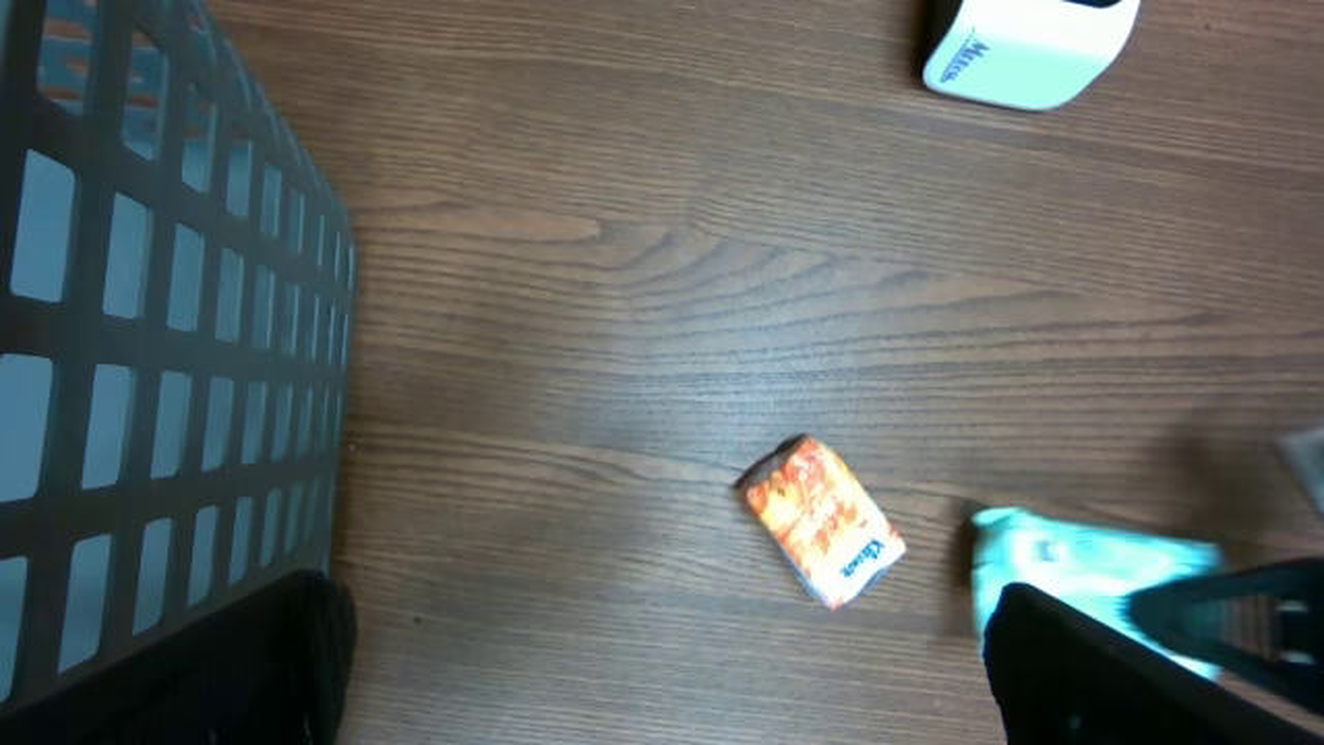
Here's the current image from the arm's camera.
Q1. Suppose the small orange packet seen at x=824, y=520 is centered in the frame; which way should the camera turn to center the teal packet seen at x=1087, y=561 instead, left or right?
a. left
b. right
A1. b

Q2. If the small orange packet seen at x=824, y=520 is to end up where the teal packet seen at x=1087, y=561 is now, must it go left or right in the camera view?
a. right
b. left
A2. a

